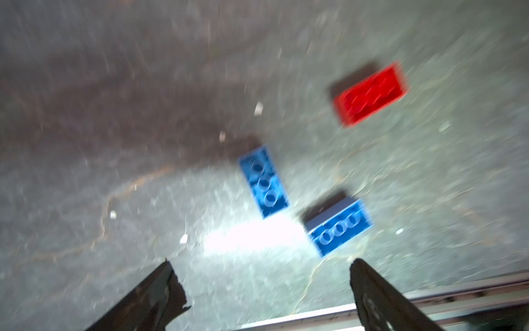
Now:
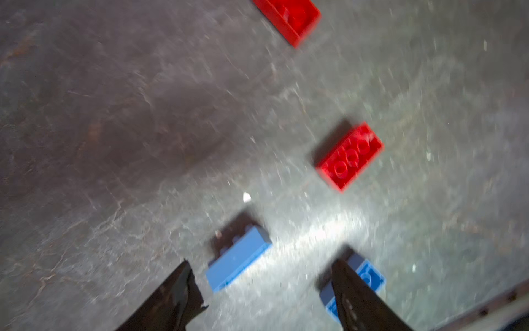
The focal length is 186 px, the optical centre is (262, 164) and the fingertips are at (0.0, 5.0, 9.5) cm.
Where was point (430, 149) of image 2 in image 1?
[448, 122]
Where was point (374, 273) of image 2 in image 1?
[363, 216]
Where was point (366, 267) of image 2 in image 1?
[356, 207]
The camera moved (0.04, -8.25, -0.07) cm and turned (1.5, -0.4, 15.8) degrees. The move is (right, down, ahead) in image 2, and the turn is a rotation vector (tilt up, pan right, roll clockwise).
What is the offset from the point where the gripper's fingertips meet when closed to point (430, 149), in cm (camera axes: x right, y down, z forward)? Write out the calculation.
Same point in image 1: (448, 122)
Lens distortion: small
Corrected for the turn = (448, 122) rotated by (-1.5, 0.4, -15.8) degrees = (431, 78)
Parallax in y = 78 − 149 = -71 px
Pixels from centre = 78 − 164 = -86 px
Depth = (focal length × move down − pixels from centre × move ahead) ÷ parallax = (186 × (-8.25) − (-86) × (-0.07)) ÷ (-71) = (-1534.5 − 6.02) ÷ (-71) = -1540.52 ÷ (-71) = 21.7 cm
Right of the camera ≈ 19.6 cm
Down from the camera ≈ -1.5 cm
From the fingertips = (right, down, depth) − fingertips = (19.6, -1.5, 21.7) − (0.0, 5.0, 9.5) = (19.6, -6.5, 12.2) cm
Between the fingers? no
